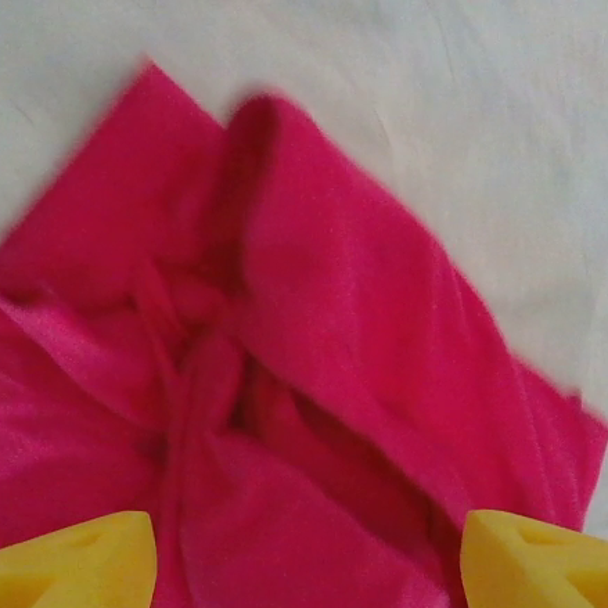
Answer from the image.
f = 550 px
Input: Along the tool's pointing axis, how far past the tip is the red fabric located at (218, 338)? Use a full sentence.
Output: Along the gripper's pointing direction, the red fabric located at (218, 338) lies ahead of the fingertips by 10.4 cm.
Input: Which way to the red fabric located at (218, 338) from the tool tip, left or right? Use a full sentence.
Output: Aligning the TCP with the red fabric located at (218, 338) requires a shift to the left.
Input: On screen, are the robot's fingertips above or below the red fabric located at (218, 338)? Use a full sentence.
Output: The robot's fingertips appear below the red fabric located at (218, 338) in the picture.
